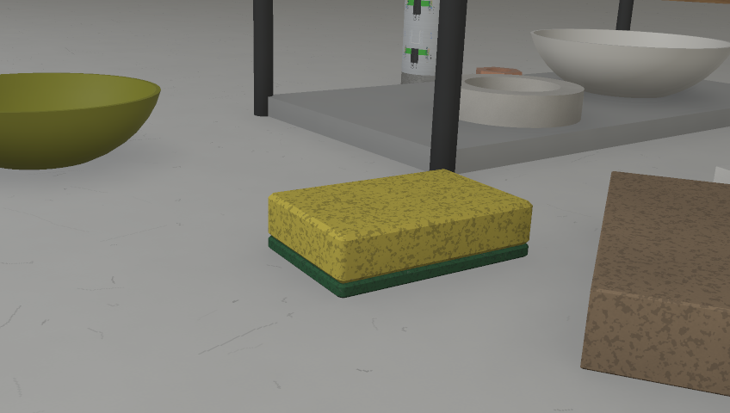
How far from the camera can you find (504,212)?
351 mm

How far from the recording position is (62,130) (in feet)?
1.462

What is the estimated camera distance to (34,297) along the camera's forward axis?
0.306 meters

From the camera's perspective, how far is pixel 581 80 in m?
0.723

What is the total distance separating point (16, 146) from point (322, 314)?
0.246 meters

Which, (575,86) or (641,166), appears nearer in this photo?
(641,166)

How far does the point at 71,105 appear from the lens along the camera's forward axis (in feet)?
1.858

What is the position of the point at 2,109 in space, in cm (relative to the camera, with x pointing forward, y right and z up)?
(54.8, -25.6, 6.8)

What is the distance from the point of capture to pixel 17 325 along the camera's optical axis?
28.3 cm

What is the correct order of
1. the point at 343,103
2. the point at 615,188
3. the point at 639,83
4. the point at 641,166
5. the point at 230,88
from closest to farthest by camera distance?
the point at 615,188 < the point at 641,166 < the point at 343,103 < the point at 639,83 < the point at 230,88

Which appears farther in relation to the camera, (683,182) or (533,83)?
(533,83)

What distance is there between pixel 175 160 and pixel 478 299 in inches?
10.65

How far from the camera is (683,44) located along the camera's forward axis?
2.626 ft

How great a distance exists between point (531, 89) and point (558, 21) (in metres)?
1.385

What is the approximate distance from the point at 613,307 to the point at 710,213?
0.114m

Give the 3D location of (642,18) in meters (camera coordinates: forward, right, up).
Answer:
(2.207, 0.788, 0.534)

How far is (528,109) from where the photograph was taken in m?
0.571
